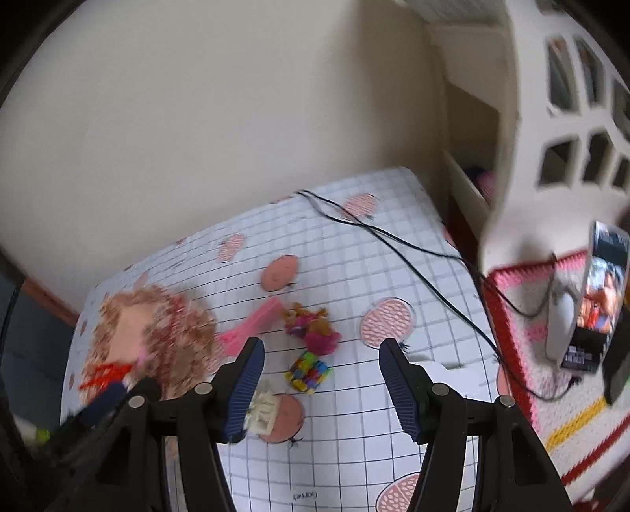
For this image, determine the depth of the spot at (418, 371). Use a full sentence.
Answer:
The estimated depth of the spot at (418, 371) from the camera is 8.5 cm.
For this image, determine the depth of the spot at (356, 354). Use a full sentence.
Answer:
The estimated depth of the spot at (356, 354) from the camera is 27.1 cm.
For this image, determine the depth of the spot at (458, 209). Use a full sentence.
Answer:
The estimated depth of the spot at (458, 209) from the camera is 49.1 cm.
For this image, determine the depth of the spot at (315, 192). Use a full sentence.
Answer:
The estimated depth of the spot at (315, 192) from the camera is 46.2 cm.
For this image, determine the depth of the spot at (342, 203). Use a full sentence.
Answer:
The estimated depth of the spot at (342, 203) from the camera is 41.8 cm.
